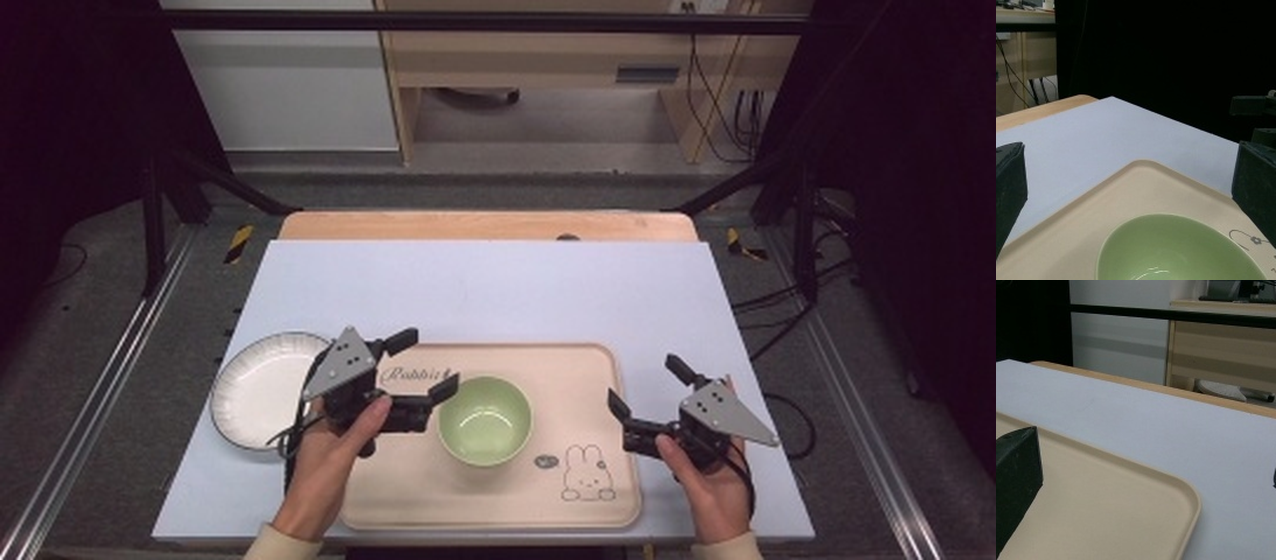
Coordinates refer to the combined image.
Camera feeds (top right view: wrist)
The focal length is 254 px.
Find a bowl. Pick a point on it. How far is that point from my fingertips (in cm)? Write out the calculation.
Where the fingertips would meet: at (1124, 156), depth ≈ 11.4 cm
Bowl: at (1178, 250), depth ≈ 22.2 cm
Ahead = object depth - fingertip depth = 22.2 - 11.4 = 10.8 cm
Right of the fingertips ≈ 5.8 cm
Down from the fingertips ≈ 9.0 cm
Total distance = sqrt(ahead^2 + right^2 + down^2) = sqrt(10.8^2 + 5.8^2 + 9.0^2) = 15.2 cm
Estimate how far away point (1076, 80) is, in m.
1.290
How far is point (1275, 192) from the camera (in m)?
0.077
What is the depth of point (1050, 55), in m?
1.553
